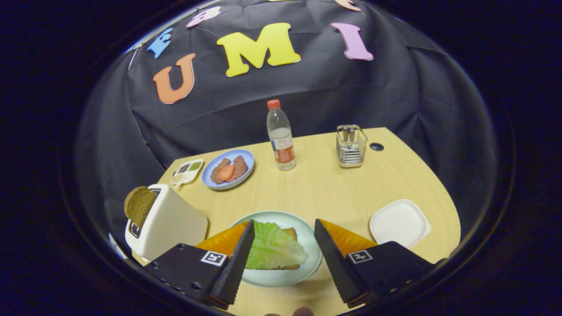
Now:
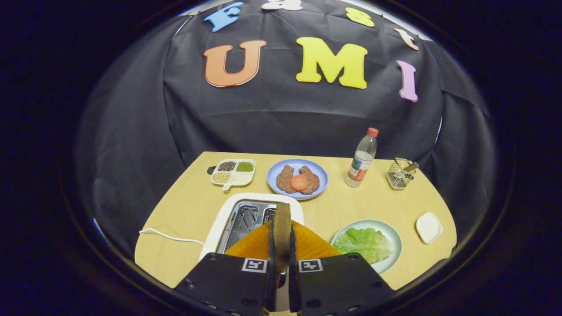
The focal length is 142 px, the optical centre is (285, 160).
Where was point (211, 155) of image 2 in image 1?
[179, 161]
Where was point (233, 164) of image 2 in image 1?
[188, 165]
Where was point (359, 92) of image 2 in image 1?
[294, 66]
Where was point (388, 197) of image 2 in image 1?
[332, 178]
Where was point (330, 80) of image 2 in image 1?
[258, 65]
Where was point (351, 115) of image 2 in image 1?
[291, 92]
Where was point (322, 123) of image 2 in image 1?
[263, 109]
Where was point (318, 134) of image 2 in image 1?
[263, 121]
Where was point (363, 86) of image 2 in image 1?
[297, 59]
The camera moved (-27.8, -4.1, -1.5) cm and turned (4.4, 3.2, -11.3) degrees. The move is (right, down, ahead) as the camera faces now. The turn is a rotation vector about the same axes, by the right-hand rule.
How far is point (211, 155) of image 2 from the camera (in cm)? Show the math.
Same point in image 1: (179, 161)
Lens distortion: too large to triangulate
Depth ≈ 66.3 cm
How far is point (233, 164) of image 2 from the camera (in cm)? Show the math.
Same point in image 1: (188, 165)
Lens distortion: too large to triangulate
Depth ≈ 54.2 cm
